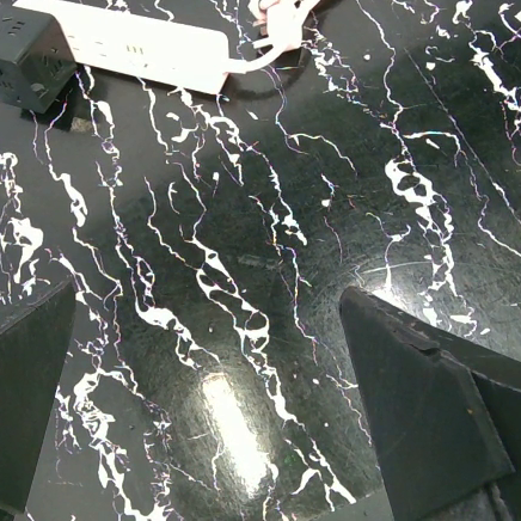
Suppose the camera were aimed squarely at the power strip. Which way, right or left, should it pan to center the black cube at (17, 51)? left
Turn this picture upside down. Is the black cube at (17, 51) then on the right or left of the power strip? right
